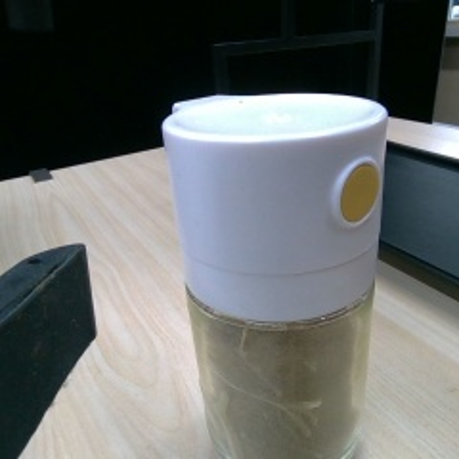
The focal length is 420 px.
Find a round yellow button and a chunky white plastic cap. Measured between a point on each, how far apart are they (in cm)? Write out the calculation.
Round yellow button: pixel (360, 188), depth ≈ 10.3 cm
Chunky white plastic cap: pixel (276, 157), depth ≈ 9.5 cm
Offset across the image ≈ 2.2 cm
Depth offset = 10.3 - 9.5 = 0.8 cm
Total distance = sqrt(offset across the image^2 + depth offset^2) = sqrt(2.2^2 + 0.8^2) = 2.3 cm
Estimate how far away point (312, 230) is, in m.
0.104
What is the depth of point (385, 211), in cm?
35.4
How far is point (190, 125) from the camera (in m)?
0.109
